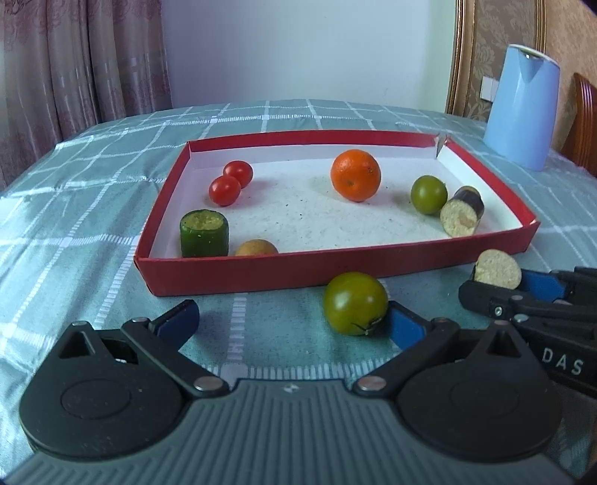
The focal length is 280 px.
Input: Where in 3D space is the light blue kettle, relative to the camera? Use the camera axes x right, y down, z forward and give the answer in cm.
Output: (40.6, -22.9, 35.3)
